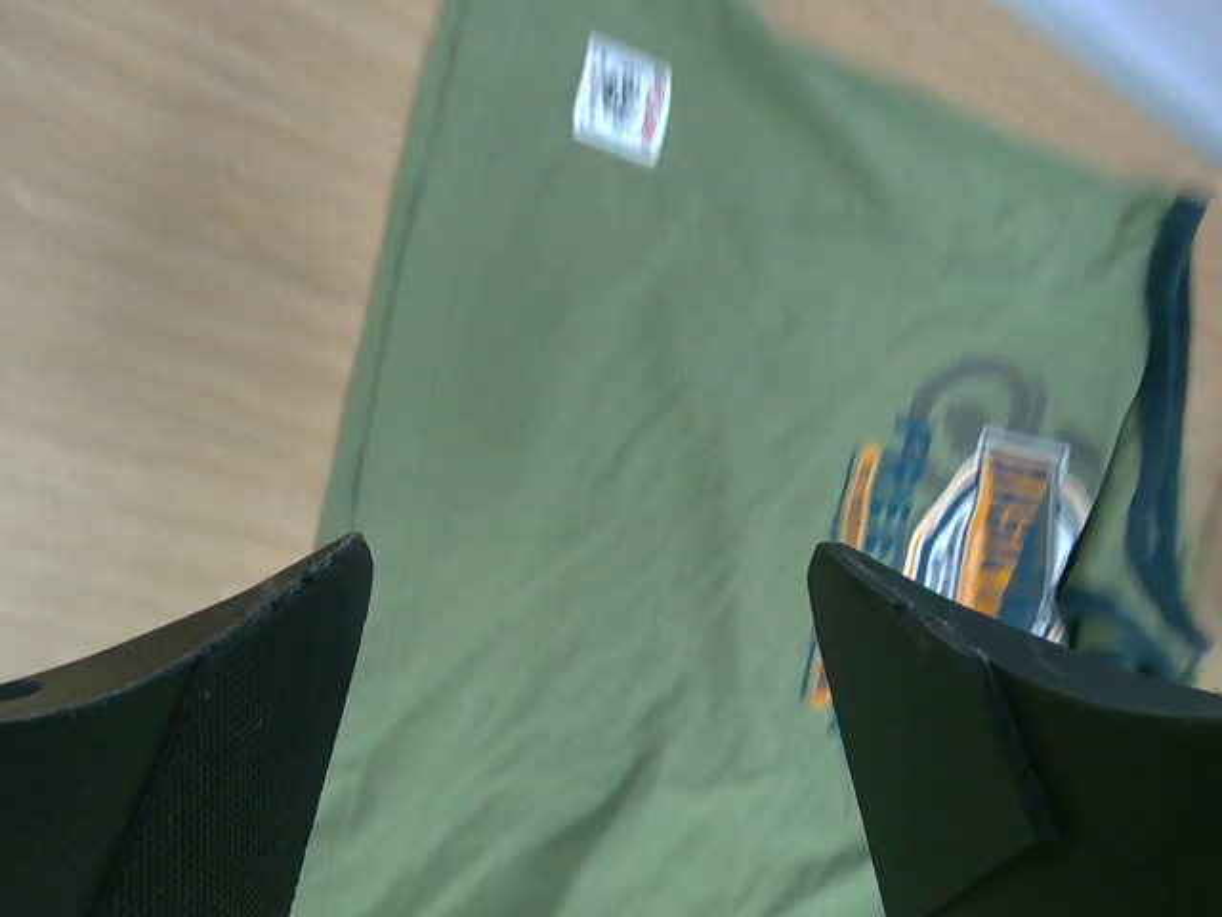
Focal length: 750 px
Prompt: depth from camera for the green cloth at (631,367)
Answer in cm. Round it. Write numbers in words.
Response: thirty-five centimetres

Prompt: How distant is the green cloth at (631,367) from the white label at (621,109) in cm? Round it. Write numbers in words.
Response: eleven centimetres

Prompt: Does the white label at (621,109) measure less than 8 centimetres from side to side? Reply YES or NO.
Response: YES

